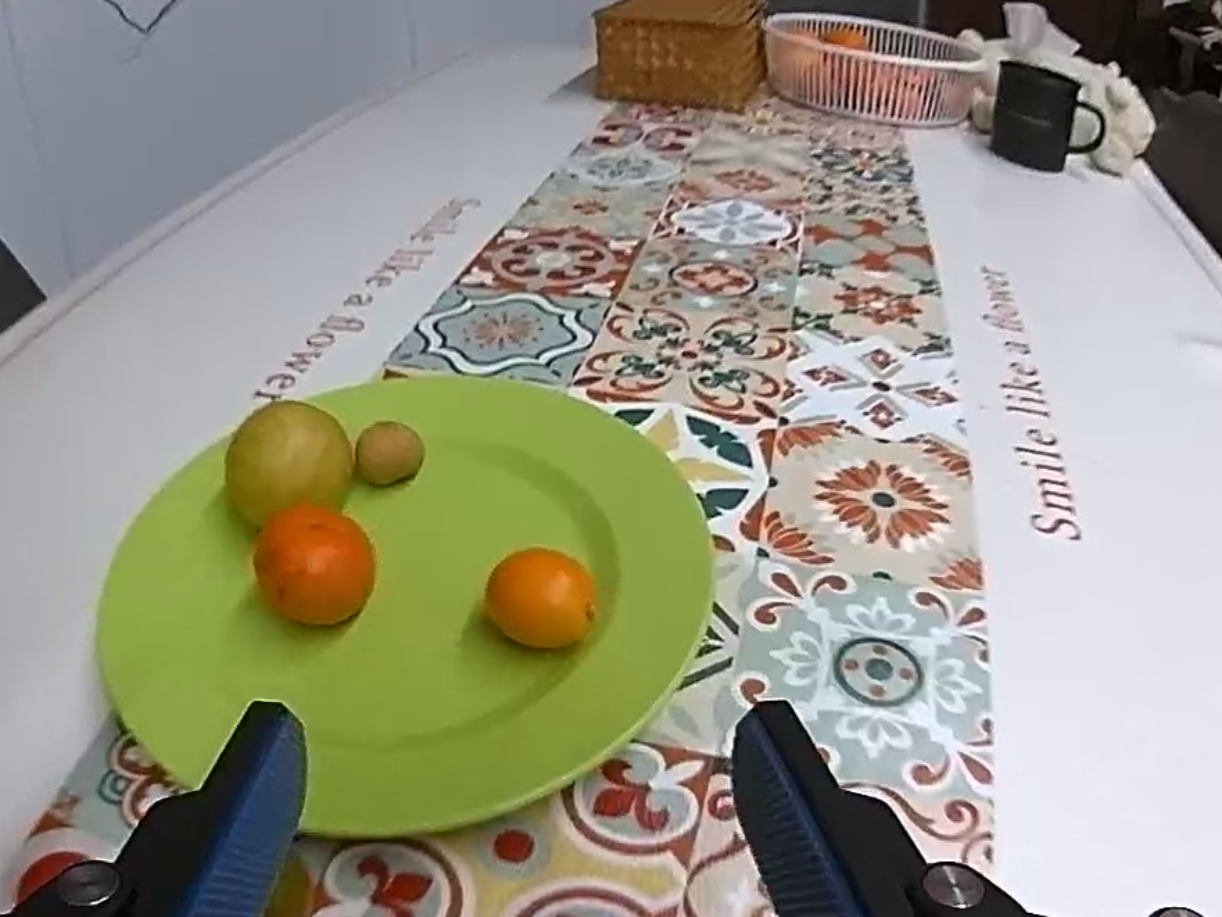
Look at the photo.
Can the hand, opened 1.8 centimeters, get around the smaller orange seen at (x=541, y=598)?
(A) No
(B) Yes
A

